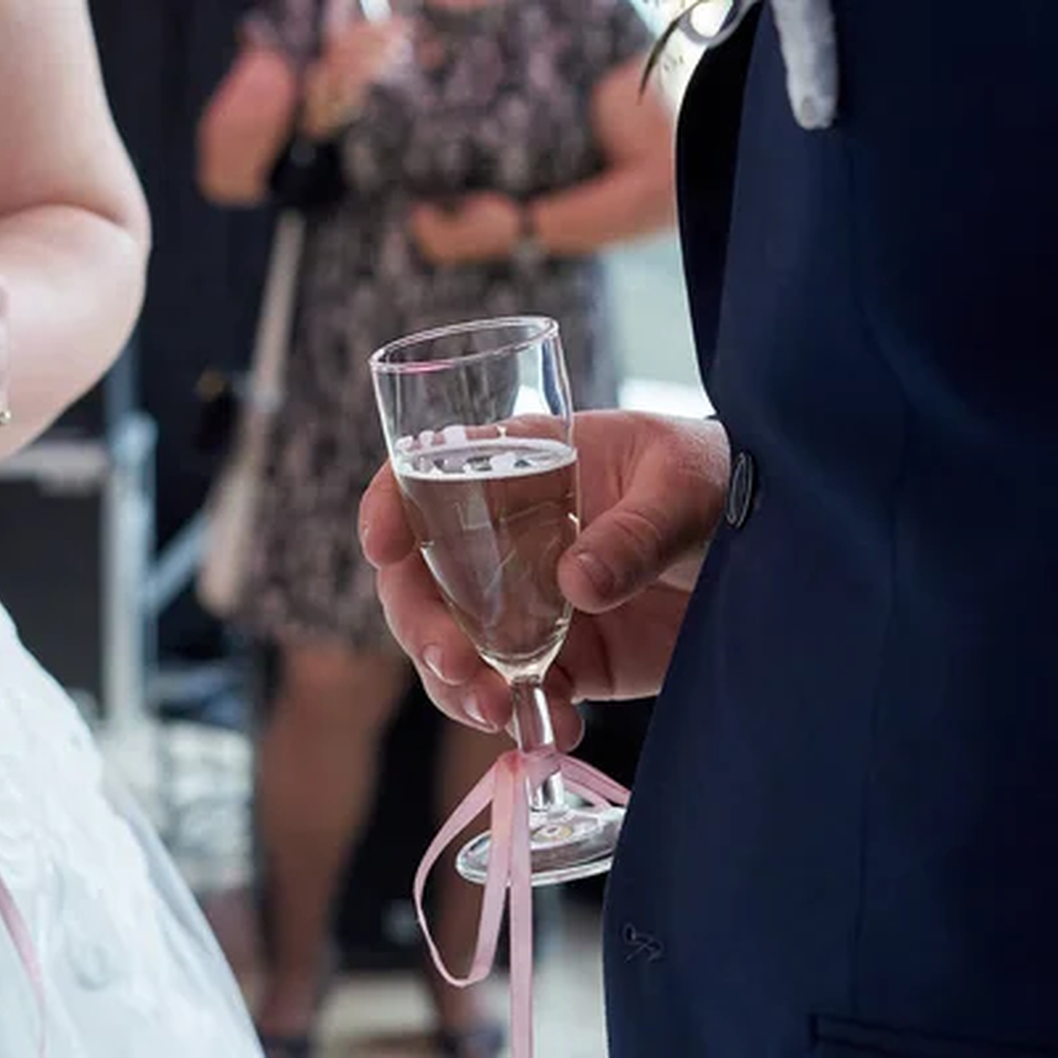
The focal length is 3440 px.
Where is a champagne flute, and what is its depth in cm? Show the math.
Location: (498, 530)
Edge pixels: (461, 324), (562, 879)
Apparent size = sqrt((562 - 461)^2 + (879 - 324)^2) = 564 px
Real size: about 17.7 cm
Distance = focal length * real size / apparent size = 3440 * 17.7 / 564 = 108.0 cm
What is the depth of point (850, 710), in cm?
93.3
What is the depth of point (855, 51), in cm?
91.6
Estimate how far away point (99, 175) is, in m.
1.428
